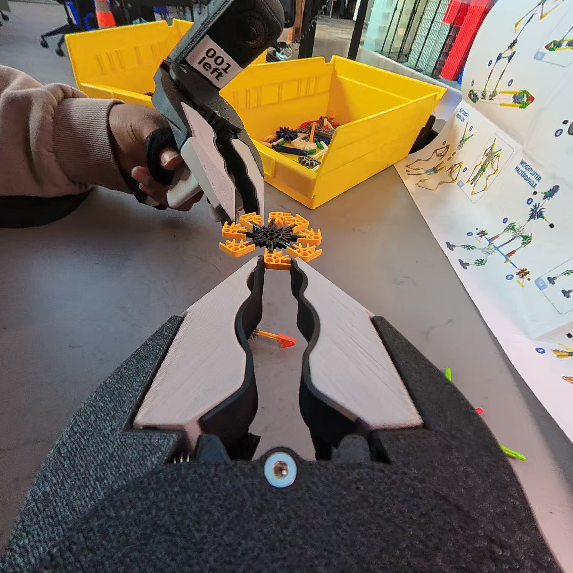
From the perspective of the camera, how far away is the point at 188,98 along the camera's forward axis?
0.705 ft

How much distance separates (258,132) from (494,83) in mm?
322

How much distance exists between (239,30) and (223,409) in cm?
27.1

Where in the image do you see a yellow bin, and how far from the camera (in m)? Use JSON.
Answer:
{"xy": [380, 102], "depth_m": 0.490}

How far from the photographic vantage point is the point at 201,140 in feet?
0.63

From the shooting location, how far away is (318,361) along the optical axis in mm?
79

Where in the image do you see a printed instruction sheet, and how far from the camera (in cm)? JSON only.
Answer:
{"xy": [524, 217], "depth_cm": 30.6}

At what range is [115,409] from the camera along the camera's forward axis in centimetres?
6.5

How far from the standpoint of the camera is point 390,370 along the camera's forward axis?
0.253 feet

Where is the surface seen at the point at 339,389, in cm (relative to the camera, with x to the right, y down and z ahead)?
(1.3, 2.6, 7.1)

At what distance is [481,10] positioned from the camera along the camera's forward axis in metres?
3.65

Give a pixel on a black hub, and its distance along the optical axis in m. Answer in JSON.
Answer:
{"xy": [271, 235], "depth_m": 0.161}

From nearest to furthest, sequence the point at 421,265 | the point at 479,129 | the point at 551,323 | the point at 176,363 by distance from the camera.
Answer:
the point at 176,363, the point at 551,323, the point at 421,265, the point at 479,129

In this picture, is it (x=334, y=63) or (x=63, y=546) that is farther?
(x=334, y=63)

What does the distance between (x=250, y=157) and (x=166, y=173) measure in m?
0.07

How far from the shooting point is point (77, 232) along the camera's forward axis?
0.29 metres

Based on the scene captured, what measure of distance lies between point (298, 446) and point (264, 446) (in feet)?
0.07

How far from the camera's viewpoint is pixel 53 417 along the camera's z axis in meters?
0.17

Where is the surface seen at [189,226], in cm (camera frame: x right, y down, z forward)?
(-11.0, -6.6, 31.3)

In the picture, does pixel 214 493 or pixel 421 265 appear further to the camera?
pixel 421 265
